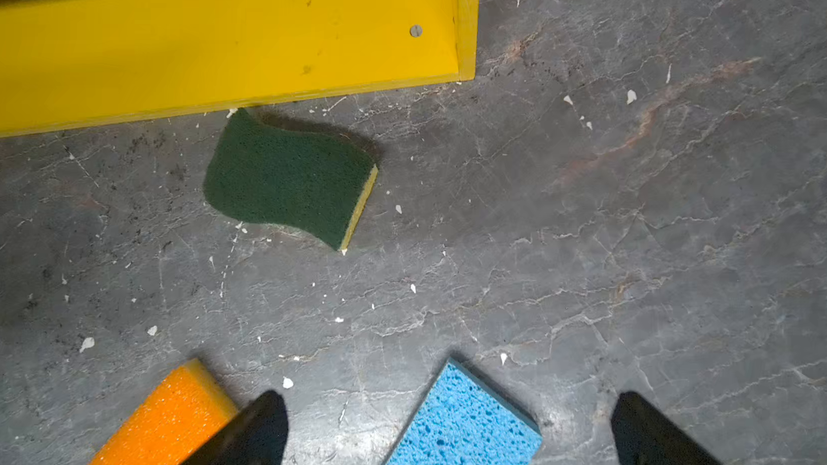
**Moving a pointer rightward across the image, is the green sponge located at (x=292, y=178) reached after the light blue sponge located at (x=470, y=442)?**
no

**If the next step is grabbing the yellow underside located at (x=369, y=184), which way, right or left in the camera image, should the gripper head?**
left

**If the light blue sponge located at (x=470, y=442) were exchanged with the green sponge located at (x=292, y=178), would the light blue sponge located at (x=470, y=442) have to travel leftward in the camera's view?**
yes

